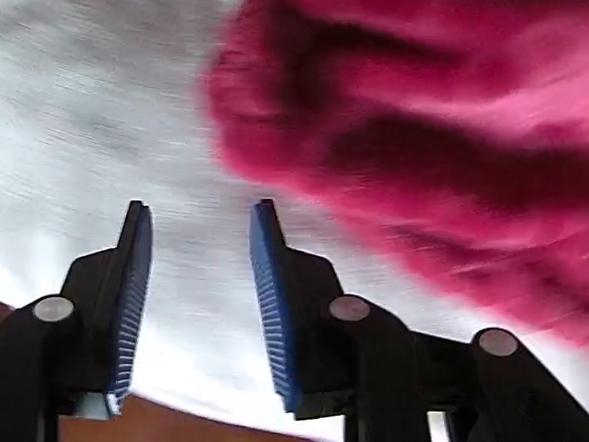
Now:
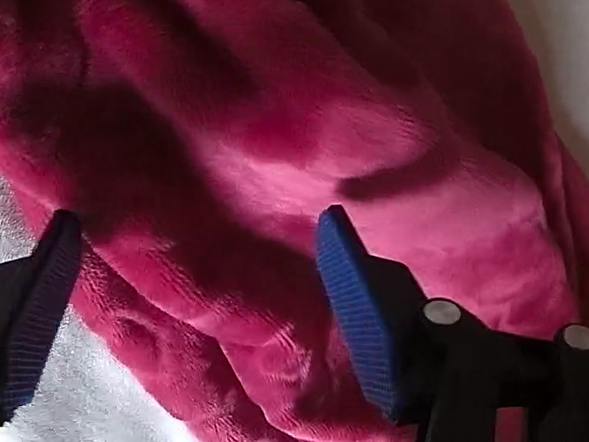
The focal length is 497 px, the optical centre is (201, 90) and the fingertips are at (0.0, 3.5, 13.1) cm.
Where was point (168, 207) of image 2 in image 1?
[456, 170]
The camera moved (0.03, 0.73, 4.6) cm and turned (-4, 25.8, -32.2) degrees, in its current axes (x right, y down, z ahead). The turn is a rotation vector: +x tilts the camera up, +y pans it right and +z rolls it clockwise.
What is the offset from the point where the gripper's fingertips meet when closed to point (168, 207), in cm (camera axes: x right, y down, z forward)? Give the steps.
Same point in image 1: (456, 170)
Lens distortion: too large to triangulate
Depth by eye ≈ 13.4 cm
Right of the camera = (x - centre x) * depth / focal length = (168 - 201) * 13.4 / 497 = -0.9 cm
Down from the camera = (y - centre y) * depth / focal length = (207 - 90) * 13.4 / 497 = 3.2 cm
From the fingertips = (right, down, depth) - fingertips = (-0.9, 3.2, 13.4) - (0.0, 3.5, 13.1) = (-0.9, -0.3, 0.3) cm
Would the fingertips close on that exact spot? yes
